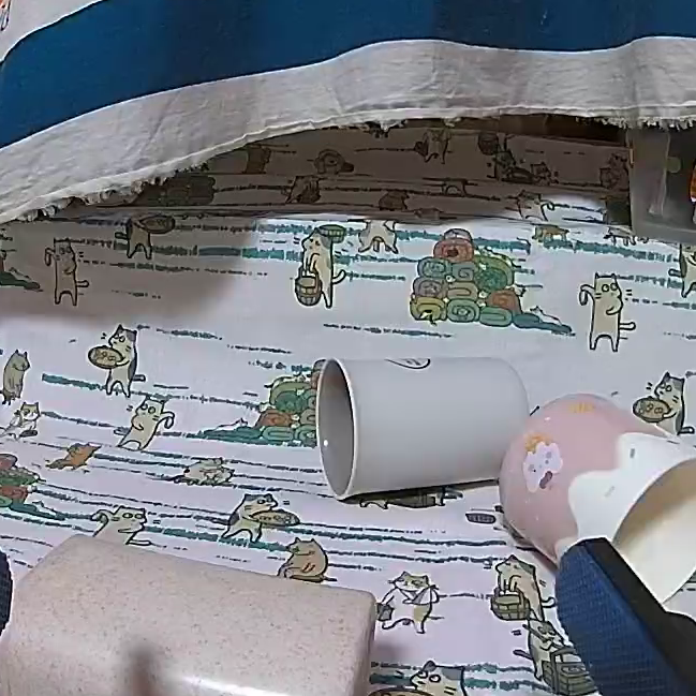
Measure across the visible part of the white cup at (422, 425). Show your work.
Real span ~ 7.2 cm
Endpoints: (421, 358), (423, 486)
Apparent span = sqrt((423 - 421)**2 + (486 - 358)**2) = 128 px
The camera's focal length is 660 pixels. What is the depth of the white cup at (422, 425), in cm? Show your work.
Distance from the camera = focal length * real span / apparent span = 660 * 7.2 / 128 = 37.1 cm
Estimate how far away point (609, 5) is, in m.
0.361
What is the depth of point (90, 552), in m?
0.197
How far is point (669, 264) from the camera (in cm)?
38.7
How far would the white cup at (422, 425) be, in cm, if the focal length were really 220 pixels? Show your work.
Distance from the camera = focal length * real span / apparent span = 220 * 7.2 / 128 = 12.4 cm
